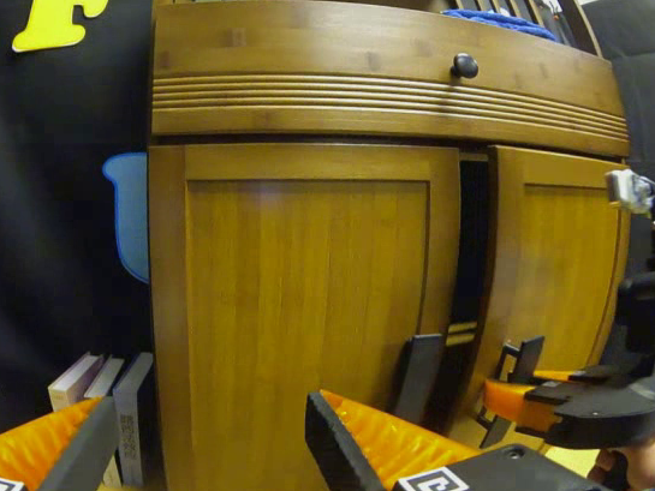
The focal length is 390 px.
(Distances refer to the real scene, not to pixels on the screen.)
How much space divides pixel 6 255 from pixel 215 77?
0.71 m

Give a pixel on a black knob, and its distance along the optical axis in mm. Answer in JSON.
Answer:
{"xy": [464, 66], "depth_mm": 312}

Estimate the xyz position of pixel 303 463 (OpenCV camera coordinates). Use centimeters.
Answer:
(-0.5, 29.2, 39.0)

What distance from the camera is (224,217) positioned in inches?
12.47

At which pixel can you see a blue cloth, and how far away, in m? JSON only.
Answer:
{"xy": [496, 21], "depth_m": 0.425}

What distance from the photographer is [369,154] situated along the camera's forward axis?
331 mm

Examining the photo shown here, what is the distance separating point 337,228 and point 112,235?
23.02 inches

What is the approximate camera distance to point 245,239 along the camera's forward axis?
1.065ft

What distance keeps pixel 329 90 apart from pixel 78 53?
69.9cm

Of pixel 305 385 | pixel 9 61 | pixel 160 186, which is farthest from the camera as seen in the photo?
pixel 9 61

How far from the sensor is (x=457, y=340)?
0.37 m

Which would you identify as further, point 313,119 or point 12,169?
point 12,169

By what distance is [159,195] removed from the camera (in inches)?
11.73

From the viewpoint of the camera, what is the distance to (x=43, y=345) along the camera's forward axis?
2.272 ft

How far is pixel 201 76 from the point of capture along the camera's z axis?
0.29 meters

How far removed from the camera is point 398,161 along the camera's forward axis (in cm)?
33.8

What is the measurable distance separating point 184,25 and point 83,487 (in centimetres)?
38.6

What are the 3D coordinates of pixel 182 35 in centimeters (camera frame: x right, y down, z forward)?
(-11.9, -21.9, 28.4)

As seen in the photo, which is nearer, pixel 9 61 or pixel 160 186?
pixel 160 186
